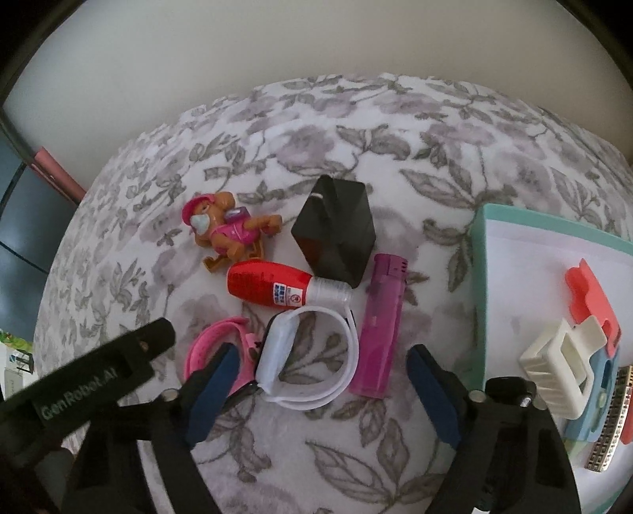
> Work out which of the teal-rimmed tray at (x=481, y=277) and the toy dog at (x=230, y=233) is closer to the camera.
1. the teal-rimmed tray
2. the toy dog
1
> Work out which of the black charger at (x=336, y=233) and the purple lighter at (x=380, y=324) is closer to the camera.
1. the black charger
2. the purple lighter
1
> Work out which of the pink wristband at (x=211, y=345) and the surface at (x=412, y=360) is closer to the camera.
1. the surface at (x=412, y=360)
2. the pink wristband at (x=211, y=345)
1
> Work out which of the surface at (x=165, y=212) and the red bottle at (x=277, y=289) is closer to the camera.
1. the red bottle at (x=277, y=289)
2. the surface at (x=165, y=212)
1
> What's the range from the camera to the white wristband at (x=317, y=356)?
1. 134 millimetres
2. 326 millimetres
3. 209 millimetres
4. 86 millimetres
1
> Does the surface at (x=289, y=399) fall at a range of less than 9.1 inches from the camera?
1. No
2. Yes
2
